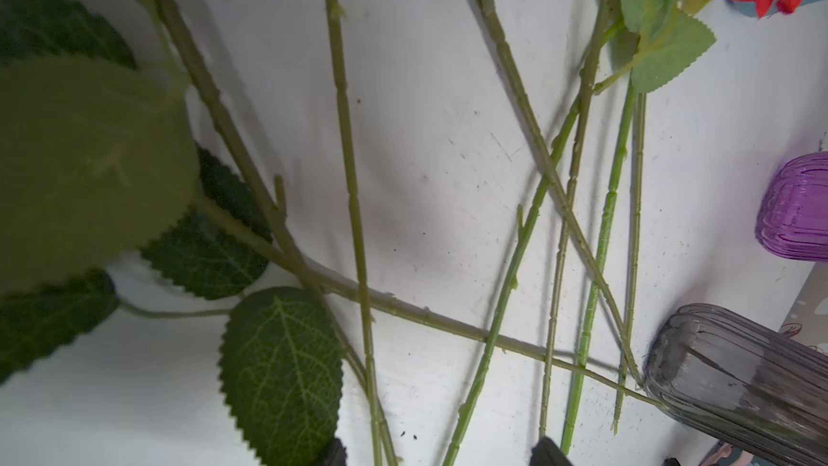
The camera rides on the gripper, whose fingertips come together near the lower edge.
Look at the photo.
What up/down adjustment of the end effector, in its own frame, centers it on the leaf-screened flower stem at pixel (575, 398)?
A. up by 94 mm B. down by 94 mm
B
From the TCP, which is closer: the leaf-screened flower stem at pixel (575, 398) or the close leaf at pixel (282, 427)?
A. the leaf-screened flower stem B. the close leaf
B
